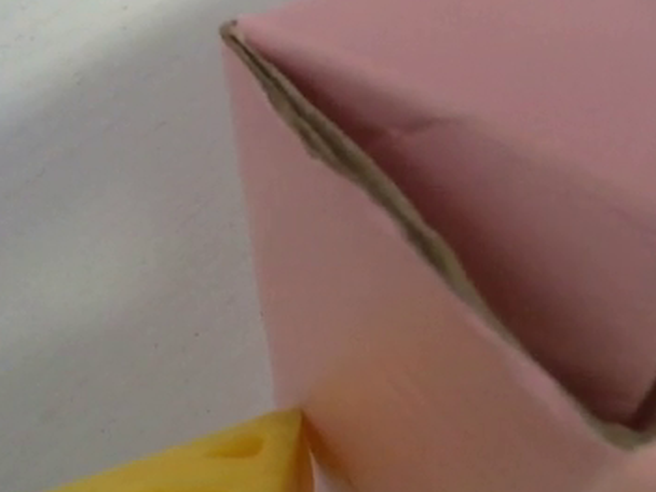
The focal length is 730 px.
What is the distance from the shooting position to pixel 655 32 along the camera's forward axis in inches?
2.68

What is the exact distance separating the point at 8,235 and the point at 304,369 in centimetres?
8.5

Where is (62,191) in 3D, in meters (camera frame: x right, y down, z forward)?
(-0.052, -0.011, 0.148)

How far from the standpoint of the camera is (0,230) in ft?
0.468

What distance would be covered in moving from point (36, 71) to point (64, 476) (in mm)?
82

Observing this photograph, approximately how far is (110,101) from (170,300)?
46 mm

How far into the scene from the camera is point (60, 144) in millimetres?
152

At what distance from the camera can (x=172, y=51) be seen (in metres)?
0.165

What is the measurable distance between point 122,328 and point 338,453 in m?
0.065

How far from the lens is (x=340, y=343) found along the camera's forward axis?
0.069 meters

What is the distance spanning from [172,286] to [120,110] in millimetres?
41

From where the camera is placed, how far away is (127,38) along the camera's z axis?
0.164m

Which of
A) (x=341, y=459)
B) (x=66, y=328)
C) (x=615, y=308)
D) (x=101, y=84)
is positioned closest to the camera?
(x=615, y=308)

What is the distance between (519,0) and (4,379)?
0.107m

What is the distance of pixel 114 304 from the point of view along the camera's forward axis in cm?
14.1

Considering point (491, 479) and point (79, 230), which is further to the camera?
point (79, 230)

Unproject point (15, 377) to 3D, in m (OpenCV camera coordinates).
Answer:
(-0.053, 0.022, 0.133)

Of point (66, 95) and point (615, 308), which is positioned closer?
point (615, 308)

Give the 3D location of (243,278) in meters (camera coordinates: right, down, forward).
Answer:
(-0.016, 0.006, 0.147)

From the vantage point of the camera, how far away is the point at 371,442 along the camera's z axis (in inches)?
2.99

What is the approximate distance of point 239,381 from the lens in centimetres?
14.0

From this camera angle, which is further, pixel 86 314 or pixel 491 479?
pixel 86 314

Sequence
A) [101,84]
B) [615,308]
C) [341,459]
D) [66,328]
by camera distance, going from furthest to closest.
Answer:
[101,84] → [66,328] → [341,459] → [615,308]
